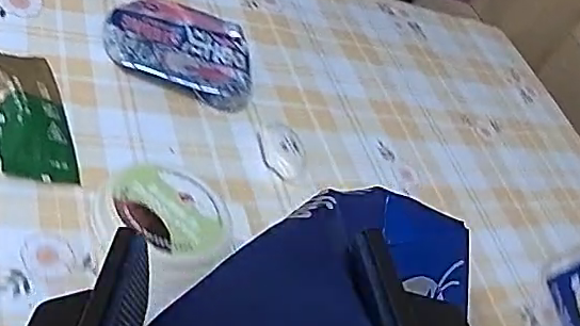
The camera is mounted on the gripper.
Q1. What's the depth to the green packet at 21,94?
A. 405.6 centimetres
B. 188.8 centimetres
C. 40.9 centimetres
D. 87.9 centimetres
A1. C. 40.9 centimetres

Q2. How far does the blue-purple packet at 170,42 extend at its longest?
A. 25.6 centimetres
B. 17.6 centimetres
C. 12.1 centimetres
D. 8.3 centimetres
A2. C. 12.1 centimetres

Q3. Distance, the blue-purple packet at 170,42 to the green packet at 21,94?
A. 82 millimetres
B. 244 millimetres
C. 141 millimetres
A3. C. 141 millimetres

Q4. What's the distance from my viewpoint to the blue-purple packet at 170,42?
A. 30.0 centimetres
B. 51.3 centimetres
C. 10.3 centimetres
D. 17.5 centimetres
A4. B. 51.3 centimetres

